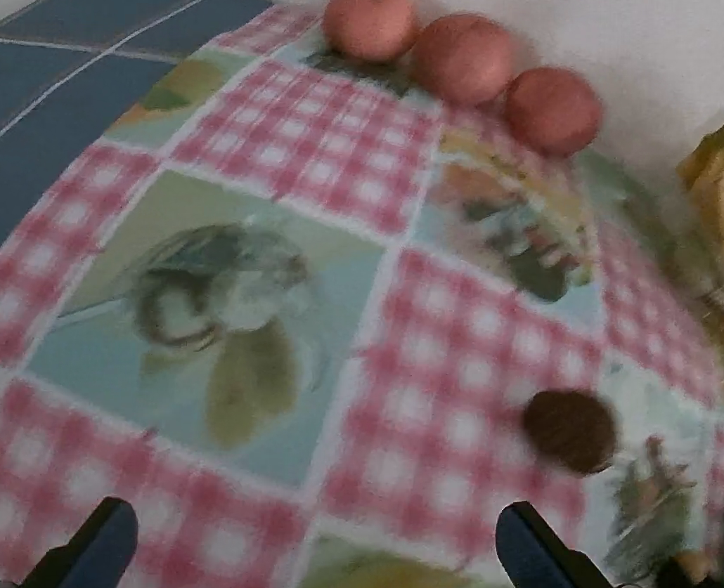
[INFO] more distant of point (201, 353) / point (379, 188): Point (379, 188)
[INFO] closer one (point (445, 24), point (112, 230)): Point (112, 230)
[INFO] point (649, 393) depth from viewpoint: 210 mm
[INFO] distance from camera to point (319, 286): 180 mm
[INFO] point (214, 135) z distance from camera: 213 mm
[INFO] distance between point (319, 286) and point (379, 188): 71 mm
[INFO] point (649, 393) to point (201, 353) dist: 240 mm
